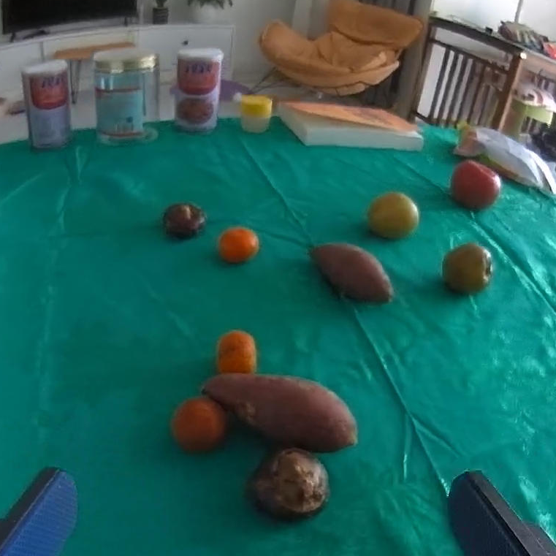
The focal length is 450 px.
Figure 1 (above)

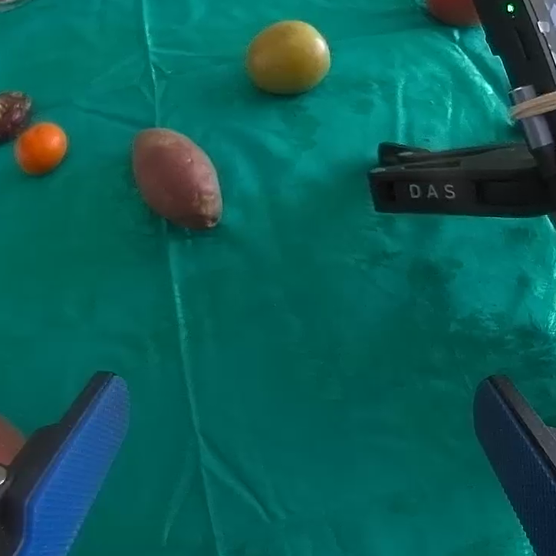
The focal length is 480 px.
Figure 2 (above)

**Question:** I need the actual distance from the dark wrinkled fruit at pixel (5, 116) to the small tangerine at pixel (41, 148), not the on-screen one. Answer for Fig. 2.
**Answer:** 62mm

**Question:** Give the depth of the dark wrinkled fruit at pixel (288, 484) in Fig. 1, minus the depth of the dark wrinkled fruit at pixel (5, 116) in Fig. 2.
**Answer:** -53mm

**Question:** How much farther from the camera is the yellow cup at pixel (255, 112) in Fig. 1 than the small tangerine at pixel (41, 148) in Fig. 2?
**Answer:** 350mm

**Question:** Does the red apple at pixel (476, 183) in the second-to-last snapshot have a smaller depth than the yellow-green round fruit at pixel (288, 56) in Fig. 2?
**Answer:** No

